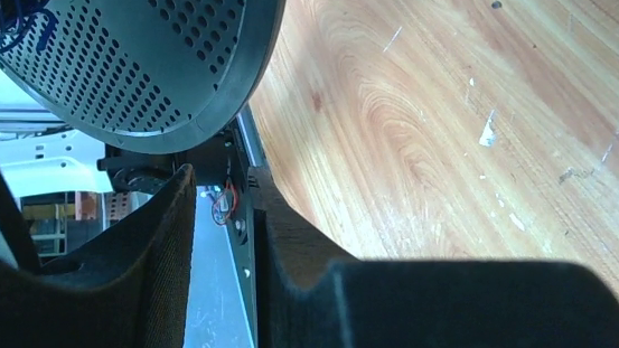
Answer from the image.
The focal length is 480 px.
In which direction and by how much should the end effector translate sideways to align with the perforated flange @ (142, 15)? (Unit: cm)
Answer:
2.1 cm to the left.
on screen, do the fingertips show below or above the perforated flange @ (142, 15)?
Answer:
Below.
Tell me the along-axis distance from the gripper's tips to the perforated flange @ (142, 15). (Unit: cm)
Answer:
2.3 cm.
